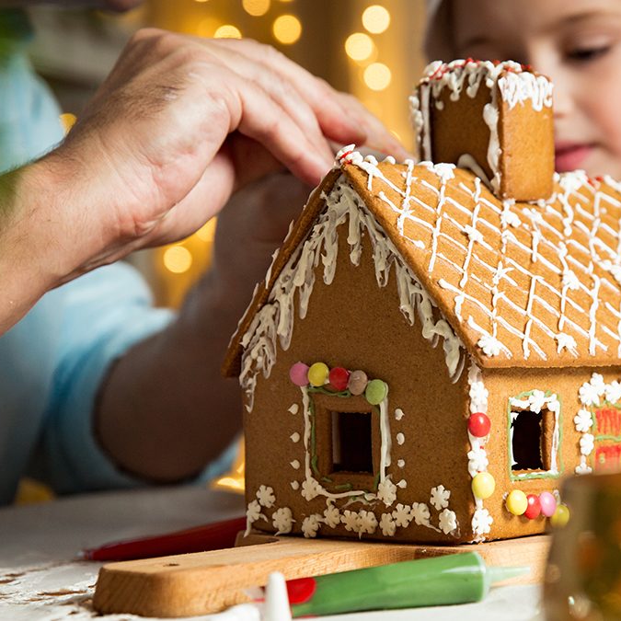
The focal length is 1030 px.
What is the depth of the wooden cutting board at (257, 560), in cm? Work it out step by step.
Edges: (96, 588), (549, 545)
Physical span ~ 28.5 cm
Apparent span = sqrt((549 - 96)**2 + (588 - 545)**2) = 455 px
Depth = focal length * physical span / apparent span = 1030 * 28.5 / 455 = 64.5 cm
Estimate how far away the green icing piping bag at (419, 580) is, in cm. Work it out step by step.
Edges: (288, 597), (525, 571)
Physical span ~ 14.1 cm
Apparent span = sqrt((525 - 288)**2 + (597 - 571)**2) = 238 px
Depth = focal length * physical span / apparent span = 1030 * 14.1 / 238 = 61.0 cm
